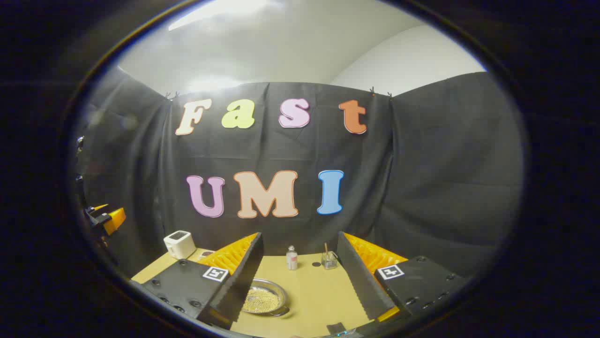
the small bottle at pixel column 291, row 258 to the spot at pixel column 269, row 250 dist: 0.237 metres.
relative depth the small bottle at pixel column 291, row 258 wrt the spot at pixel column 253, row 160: -0.186 metres.
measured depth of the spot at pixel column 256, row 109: 0.895 metres.
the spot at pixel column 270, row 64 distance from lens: 1.646 metres.
